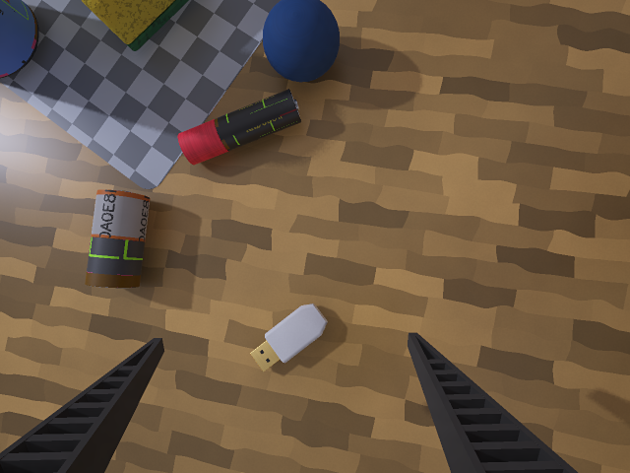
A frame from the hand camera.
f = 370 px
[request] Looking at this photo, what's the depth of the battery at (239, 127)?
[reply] Approximately 0.193 m.
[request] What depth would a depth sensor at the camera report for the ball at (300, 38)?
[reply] Approximately 0.172 m.
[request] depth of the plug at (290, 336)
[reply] Approximately 0.189 m.
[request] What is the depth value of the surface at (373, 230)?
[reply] Approximately 0.198 m.
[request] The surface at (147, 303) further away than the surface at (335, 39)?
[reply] Yep.
